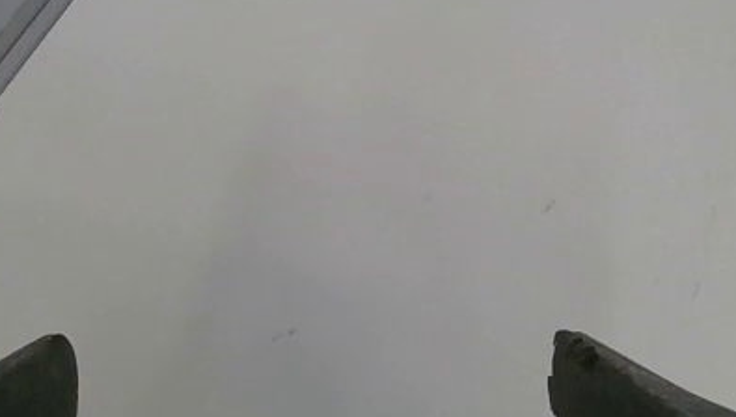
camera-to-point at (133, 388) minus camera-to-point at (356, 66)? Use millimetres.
-103 mm
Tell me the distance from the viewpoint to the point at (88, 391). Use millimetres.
261 mm
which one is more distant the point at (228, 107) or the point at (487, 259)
the point at (228, 107)
